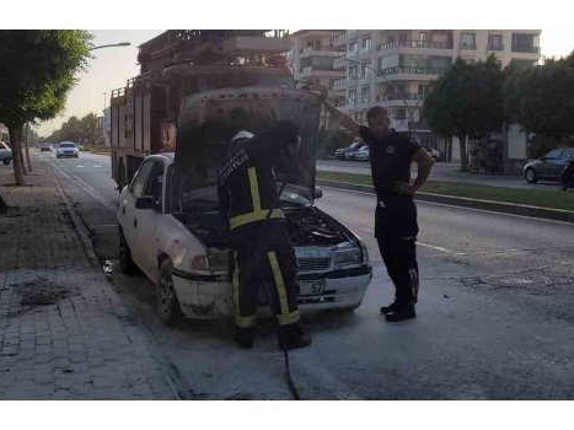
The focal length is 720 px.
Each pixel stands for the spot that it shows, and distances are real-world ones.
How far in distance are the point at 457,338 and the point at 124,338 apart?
8.10 ft

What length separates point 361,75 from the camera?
7703cm

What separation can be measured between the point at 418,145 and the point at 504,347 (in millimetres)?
1727

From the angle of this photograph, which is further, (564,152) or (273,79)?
(564,152)

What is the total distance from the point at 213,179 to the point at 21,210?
8.80 metres

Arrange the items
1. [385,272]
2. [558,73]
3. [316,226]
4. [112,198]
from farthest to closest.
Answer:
1. [558,73]
2. [112,198]
3. [385,272]
4. [316,226]

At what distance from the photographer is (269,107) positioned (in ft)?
23.1

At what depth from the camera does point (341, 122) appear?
21.0ft

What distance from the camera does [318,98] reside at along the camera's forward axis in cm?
656

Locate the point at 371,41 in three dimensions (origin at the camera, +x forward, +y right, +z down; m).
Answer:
(73.91, 8.68, -17.81)

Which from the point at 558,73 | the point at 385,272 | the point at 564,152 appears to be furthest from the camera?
the point at 558,73

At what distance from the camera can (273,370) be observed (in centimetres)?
473

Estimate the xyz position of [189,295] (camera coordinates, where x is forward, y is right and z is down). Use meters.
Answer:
(5.39, -0.73, 0.60)

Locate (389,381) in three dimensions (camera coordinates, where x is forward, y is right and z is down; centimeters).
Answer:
(448, 63, 103)

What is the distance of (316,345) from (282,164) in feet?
8.56

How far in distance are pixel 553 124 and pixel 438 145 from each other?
3231cm

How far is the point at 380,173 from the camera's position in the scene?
5946mm

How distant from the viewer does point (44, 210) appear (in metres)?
14.7

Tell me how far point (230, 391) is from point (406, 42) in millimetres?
68432

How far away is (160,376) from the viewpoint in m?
4.40

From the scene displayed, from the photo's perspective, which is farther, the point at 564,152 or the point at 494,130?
the point at 494,130

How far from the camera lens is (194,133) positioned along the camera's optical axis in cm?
673
